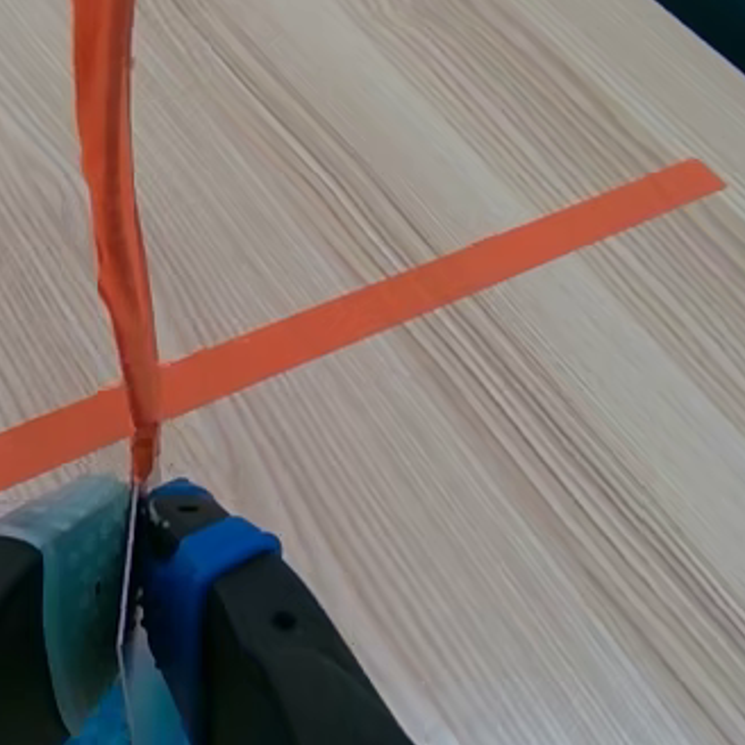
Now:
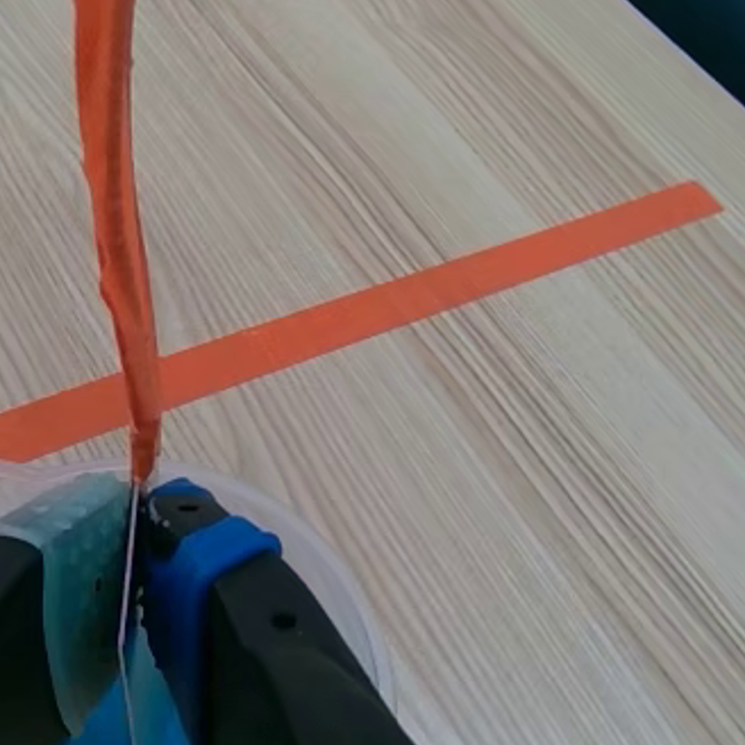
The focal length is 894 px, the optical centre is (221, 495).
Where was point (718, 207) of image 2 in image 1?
[721, 184]
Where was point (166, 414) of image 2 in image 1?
[162, 423]
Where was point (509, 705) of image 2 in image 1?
[509, 706]
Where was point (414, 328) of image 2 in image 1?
[407, 327]
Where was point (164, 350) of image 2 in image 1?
[161, 355]
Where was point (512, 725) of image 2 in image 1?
[512, 726]
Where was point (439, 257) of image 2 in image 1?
[432, 253]
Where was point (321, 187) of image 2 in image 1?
[310, 188]
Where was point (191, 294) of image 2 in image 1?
[181, 305]
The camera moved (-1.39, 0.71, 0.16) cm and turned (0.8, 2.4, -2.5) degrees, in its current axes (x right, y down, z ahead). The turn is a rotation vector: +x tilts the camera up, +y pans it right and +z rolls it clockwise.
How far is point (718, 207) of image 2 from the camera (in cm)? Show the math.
In image 1: (721, 184)
Lens distortion: too large to triangulate
Depth by eye ≈ 37.4 cm
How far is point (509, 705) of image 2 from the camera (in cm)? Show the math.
In image 1: (509, 706)
Lens distortion: small
With the camera's turn undone = (509, 706) rotated by (-0.8, -2.4, 2.5) degrees = (460, 728)
Disparity in x = 460 - 509 = -49 px
Pixels from centre = 460 - 221 = 239 px
Depth = (focal length × move right - pixels from centre × move ahead) / disparity = (894 × (-1.39) - 239 × 0.16) / (-49) = (-1242.66 - 38.24) / (-49) = -1280.9 / (-49) = 26.1 cm
